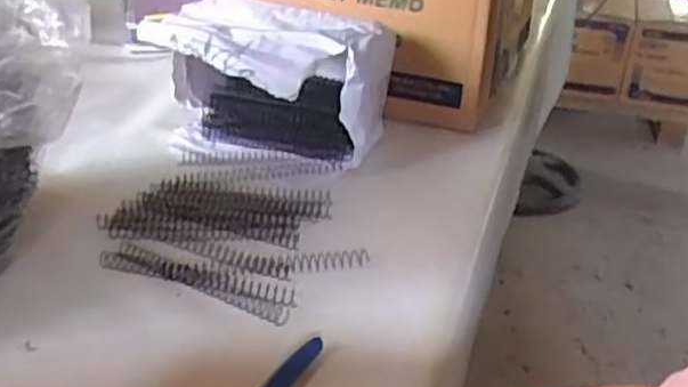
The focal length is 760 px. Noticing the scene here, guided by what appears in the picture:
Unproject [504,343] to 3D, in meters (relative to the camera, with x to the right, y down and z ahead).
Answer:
(0.335, 0.311, 1.595)

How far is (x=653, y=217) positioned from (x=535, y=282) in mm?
485

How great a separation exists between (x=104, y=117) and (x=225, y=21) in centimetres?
17.8

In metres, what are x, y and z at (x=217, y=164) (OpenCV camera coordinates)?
(-0.114, -0.026, 0.692)

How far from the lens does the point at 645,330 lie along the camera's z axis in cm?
173.6

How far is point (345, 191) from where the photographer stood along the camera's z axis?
652 mm

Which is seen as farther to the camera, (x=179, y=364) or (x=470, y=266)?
(x=470, y=266)

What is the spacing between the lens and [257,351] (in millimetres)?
500

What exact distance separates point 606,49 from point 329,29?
1.739 metres

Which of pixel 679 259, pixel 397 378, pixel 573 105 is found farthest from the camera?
pixel 573 105

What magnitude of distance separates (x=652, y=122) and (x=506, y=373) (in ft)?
3.758

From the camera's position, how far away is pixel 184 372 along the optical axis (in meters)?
0.484

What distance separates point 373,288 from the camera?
0.552 metres

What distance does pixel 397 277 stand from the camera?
0.562 meters

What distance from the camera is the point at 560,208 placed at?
201.7 cm

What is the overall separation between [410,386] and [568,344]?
1.274m

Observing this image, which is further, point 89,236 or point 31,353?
point 89,236

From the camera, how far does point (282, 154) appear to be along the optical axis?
70.3 cm

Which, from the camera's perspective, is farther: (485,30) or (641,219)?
(641,219)

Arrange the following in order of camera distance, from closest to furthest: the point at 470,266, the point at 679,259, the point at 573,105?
the point at 470,266 < the point at 679,259 < the point at 573,105

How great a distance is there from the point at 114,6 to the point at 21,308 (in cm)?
59.7

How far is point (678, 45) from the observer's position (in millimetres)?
2260

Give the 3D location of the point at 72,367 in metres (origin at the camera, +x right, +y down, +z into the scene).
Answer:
(-0.172, 0.110, 0.486)
